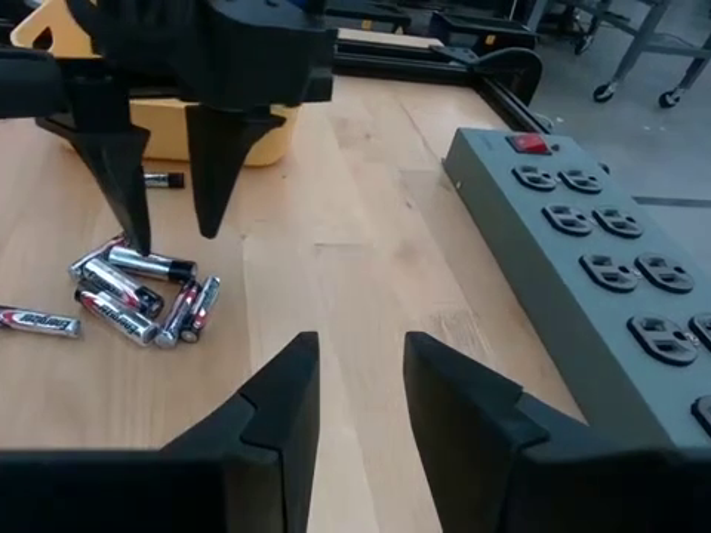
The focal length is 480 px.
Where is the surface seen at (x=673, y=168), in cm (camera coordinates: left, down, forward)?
(-167.6, -52.2, 266.9)

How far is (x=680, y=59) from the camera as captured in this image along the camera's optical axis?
4.180 metres

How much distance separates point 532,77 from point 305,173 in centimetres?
38.7

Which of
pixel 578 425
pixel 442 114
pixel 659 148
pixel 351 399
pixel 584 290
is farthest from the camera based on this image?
pixel 659 148

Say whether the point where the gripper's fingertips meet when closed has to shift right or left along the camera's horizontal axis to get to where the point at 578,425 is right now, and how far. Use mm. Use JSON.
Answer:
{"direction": "right", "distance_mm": 29}

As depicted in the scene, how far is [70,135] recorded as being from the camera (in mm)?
185

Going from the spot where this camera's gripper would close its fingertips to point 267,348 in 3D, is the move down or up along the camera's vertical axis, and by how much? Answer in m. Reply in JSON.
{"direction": "down", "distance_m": 0.024}

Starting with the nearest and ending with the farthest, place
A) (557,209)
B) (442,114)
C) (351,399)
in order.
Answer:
(351,399) → (557,209) → (442,114)

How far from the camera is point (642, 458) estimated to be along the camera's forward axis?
0.042 metres

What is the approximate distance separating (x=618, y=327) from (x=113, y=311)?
26.1 centimetres

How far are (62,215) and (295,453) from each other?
29.2cm

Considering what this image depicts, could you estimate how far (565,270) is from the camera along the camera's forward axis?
0.289 meters

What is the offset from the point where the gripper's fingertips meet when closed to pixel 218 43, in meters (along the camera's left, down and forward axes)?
(0.054, -0.104, 0.068)

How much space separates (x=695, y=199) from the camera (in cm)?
244.7

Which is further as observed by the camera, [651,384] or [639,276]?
[639,276]

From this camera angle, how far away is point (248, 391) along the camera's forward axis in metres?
0.073

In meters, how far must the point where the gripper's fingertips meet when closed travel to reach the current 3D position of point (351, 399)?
0.139

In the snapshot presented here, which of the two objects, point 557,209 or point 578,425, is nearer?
point 578,425

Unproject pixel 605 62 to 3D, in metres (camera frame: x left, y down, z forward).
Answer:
(-1.936, -1.590, 3.894)

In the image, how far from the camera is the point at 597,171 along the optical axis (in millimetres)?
394

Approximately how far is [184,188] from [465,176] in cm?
22.1

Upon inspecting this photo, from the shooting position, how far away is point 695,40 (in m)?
3.465

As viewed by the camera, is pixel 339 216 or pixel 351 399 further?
pixel 339 216

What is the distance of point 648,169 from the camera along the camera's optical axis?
8.506ft

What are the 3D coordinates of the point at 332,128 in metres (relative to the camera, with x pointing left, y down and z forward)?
(0.023, -0.131, 0.455)

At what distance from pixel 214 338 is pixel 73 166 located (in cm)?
18.8

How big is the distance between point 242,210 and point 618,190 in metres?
0.280
